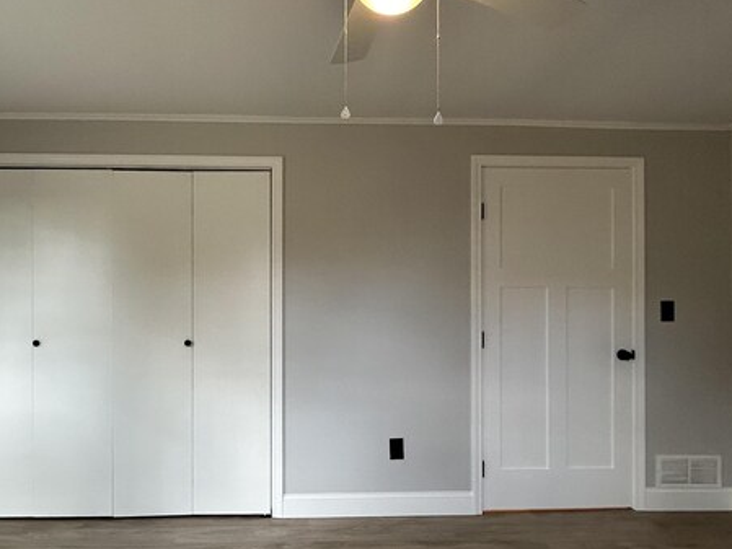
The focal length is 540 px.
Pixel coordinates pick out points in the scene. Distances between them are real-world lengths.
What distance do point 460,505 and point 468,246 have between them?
144 centimetres

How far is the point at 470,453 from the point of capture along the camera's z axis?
3.02 m

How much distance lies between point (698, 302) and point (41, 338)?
366 cm

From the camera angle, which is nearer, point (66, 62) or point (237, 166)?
point (66, 62)

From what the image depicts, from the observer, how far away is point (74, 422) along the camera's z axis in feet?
8.97

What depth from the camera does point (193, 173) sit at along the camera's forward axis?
289 cm

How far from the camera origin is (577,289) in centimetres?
317

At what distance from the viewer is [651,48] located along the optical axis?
226cm

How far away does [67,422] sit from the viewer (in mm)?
2730

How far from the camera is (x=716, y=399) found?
3235 millimetres

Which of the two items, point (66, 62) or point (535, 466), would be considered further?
point (535, 466)

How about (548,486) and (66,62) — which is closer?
(66,62)

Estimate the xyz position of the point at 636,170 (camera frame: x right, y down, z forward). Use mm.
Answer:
(1512, -583, 3242)

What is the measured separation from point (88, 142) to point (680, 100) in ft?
10.0

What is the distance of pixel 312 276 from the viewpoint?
116 inches

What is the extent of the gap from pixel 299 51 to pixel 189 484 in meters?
2.25

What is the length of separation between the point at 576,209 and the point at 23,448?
3.33 meters

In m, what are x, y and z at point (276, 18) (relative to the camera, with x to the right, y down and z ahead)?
(-0.32, -0.89, 1.90)

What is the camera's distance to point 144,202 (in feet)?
9.33

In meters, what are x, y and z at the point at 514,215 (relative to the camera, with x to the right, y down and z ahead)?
(0.82, -0.32, 3.14)

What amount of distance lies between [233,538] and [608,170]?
9.38 ft
